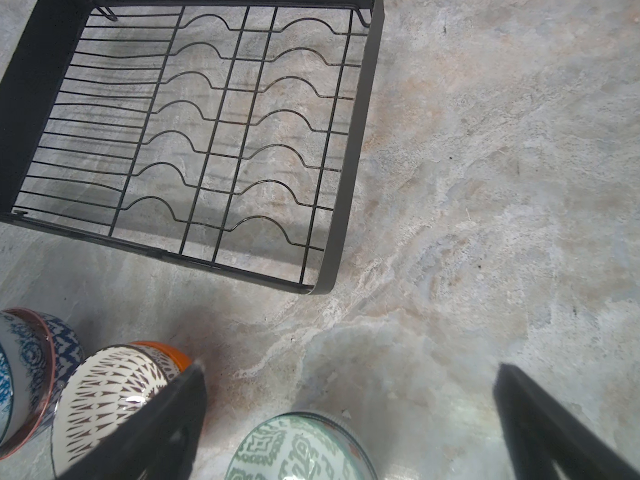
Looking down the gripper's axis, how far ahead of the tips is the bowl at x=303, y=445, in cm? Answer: 5.5 centimetres
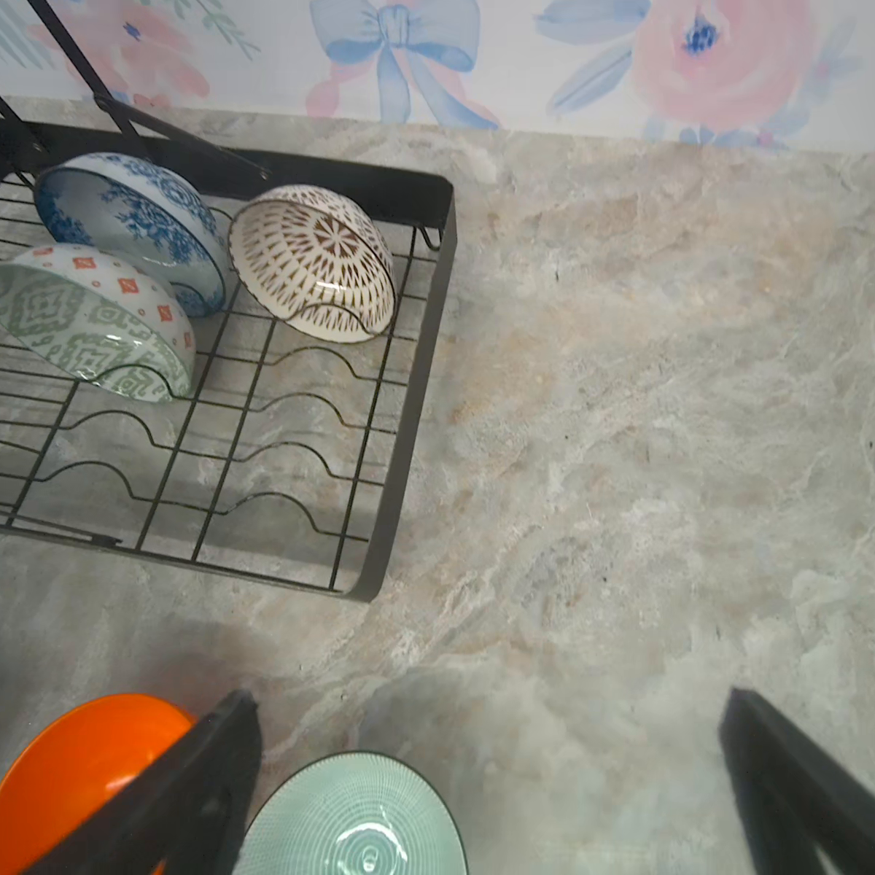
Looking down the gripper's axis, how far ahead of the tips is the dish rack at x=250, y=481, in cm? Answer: 24.3 centimetres
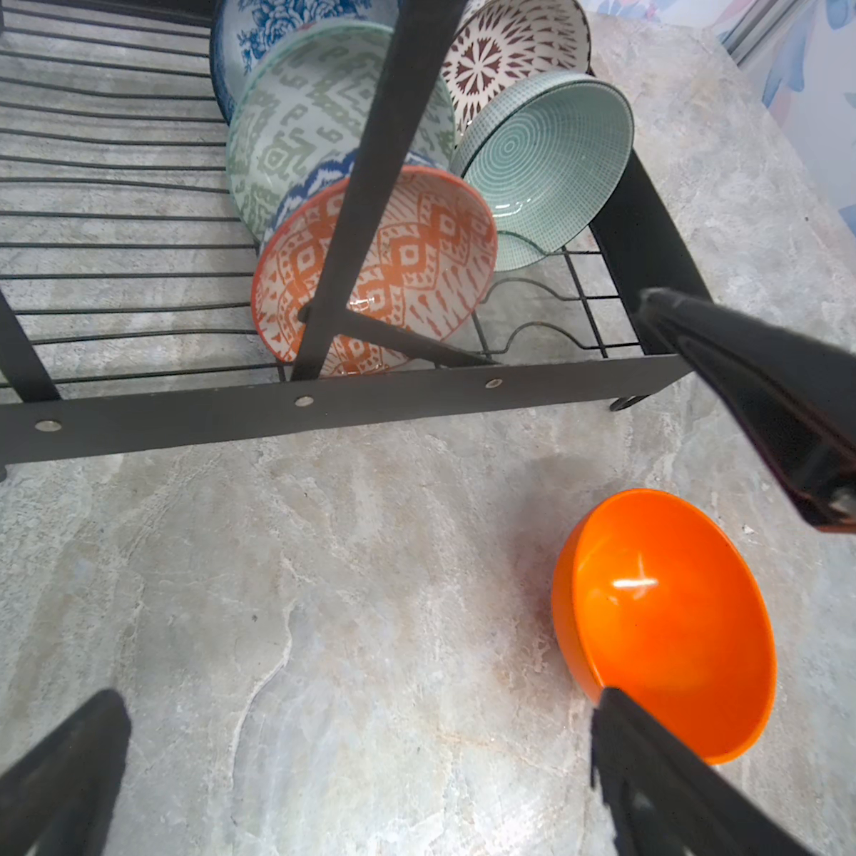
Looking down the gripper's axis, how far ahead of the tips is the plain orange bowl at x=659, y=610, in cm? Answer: 12.6 centimetres
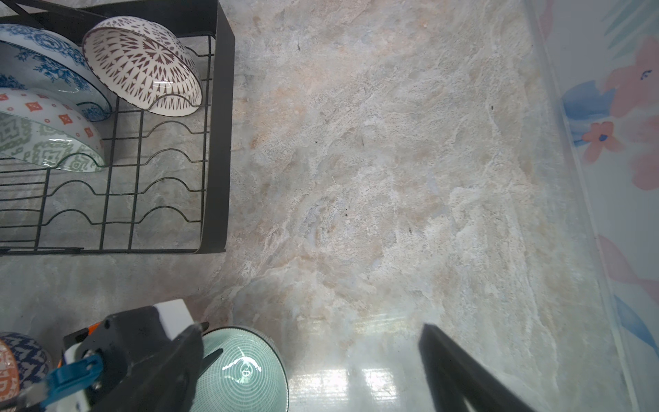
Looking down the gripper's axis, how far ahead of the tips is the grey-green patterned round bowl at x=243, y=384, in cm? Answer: 8.2 centimetres
